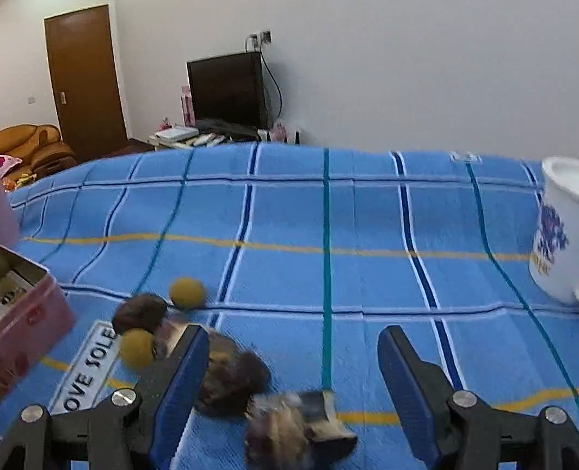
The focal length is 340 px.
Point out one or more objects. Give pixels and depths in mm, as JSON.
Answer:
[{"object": "white mug", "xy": [577, 240], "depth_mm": 175}]

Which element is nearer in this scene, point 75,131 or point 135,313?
point 135,313

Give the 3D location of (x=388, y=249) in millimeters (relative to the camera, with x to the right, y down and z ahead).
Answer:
(86, 13, 284)

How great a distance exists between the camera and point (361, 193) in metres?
0.31

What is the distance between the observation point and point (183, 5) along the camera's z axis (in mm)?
2033

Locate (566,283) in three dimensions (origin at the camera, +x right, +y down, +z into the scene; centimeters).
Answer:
(21.7, 3.6, 19.4)

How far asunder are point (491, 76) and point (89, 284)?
1240 millimetres

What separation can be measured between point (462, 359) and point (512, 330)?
4.7 cm

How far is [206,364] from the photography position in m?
0.11

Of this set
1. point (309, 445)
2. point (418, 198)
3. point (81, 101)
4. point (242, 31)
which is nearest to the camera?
point (309, 445)

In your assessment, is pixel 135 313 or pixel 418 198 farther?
pixel 418 198

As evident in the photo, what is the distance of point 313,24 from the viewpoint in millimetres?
1355

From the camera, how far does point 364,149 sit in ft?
4.78

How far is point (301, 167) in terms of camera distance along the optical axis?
0.34m

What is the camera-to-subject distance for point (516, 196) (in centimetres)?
28.2

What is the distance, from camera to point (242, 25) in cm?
169.4

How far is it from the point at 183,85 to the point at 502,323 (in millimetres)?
2777

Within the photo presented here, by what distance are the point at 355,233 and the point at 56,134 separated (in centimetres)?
392.8
